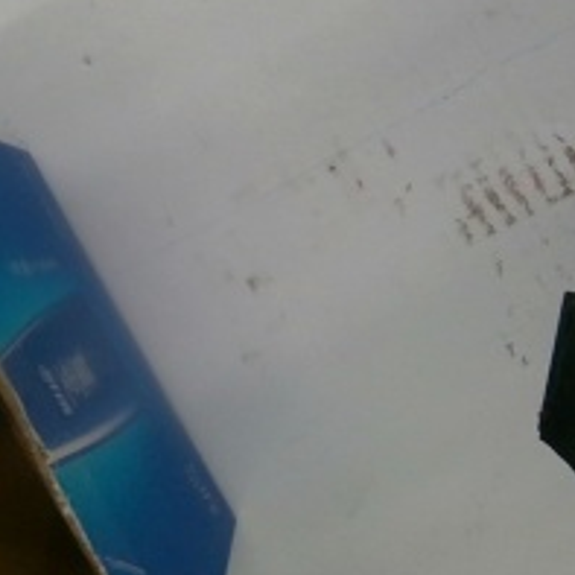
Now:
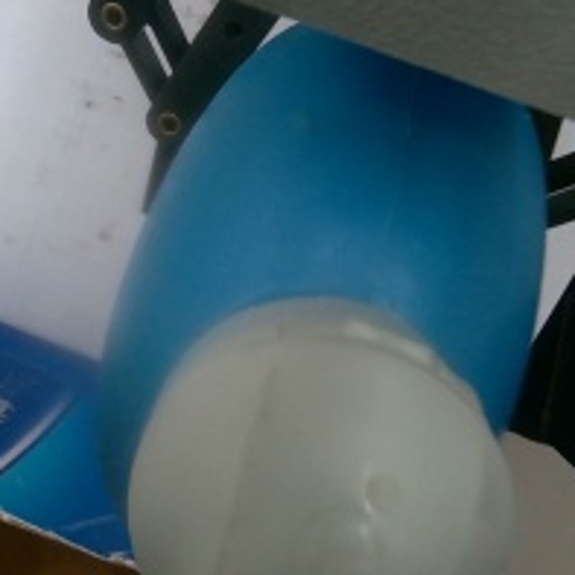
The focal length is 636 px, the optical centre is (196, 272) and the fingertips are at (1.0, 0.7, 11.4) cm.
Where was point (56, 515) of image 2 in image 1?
[107, 539]
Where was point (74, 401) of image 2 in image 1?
[138, 412]
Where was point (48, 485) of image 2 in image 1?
[107, 498]
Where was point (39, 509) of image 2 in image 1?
[97, 524]
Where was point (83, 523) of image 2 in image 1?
[123, 564]
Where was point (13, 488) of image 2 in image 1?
[82, 481]
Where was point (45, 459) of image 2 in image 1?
[109, 465]
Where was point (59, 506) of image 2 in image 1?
[110, 530]
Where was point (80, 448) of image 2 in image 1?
[132, 471]
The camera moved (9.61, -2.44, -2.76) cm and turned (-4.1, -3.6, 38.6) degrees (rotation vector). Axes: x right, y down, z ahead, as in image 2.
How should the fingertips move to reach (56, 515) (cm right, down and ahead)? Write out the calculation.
Same point in image 1: (107, 539)
Lens distortion: small
With the camera's turn undone = (107, 539) rotated by (4.1, 3.6, -38.6) degrees = (313, 475)
Shift in x = 313 - 56 = 257 px
Pixels from centre = 313 - 196 = 117 px
Depth = (focal length × move right - pixels from centre × move ahead) / shift = (636 × 9.61 - 117 × (-2.76)) / 257 = (6111.96 - (-322.92)) / 257 = 6434.88 / 257 = 25.0 cm
Right of the camera = (x - centre x) × depth / focal length = (56 - 196) × 25.0 / 636 = -5.5 cm
Down from the camera = (y - centre y) × depth / focal length = (515 - 272) × 25.0 / 636 = 9.6 cm
From the fingertips = (right, down, depth) - fingertips = (-5.5, 9.6, 25.0) - (1.0, 0.7, 11.4) = (-6.5, 8.9, 13.6) cm
Would the fingertips close on that exact spot? no
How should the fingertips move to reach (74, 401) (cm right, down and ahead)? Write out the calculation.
Same point in image 1: (138, 412)
Lens distortion: small
With the camera's turn undone = (138, 412) rotated by (4.1, 3.6, -38.6) degrees = (260, 361)
Shift in x = 260 - 74 = 186 px
Pixels from centre = 260 - 196 = 64 px
Depth = (focal length × move right - pixels from centre × move ahead) / shift = (636 × 9.61 - 64 × (-2.76)) / 186 = (6111.96 - (-176.64)) / 186 = 6288.6 / 186 = 33.8 cm
Right of the camera = (x - centre x) × depth / focal length = (74 - 196) × 33.8 / 636 = -6.5 cm
Down from the camera = (y - centre y) × depth / focal length = (401 - 272) × 33.8 / 636 = 6.9 cm
From the fingertips = (right, down, depth) - fingertips = (-6.5, 6.9, 33.8) - (1.0, 0.7, 11.4) = (-7.5, 6.2, 22.4) cm
Would the fingertips close on that exact spot? no
